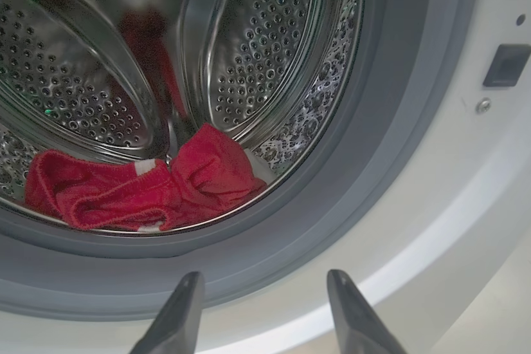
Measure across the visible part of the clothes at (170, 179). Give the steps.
Real span ≈ 17.8 cm
Opposite edges: (26, 204), (251, 166)
Apparent span = sqrt((251 - 26)^2 + (204 - 166)^2) = 228 px
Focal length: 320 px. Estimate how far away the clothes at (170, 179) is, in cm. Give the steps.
Distance from the camera = focal length * real span / apparent span = 320 * 17.8 / 228 = 25.0 cm
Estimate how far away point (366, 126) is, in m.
0.173
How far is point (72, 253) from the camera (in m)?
0.222
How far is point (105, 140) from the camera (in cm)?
47.5
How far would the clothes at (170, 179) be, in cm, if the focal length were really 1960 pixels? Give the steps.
Distance from the camera = focal length * real span / apparent span = 1960 * 17.8 / 228 = 153.0 cm
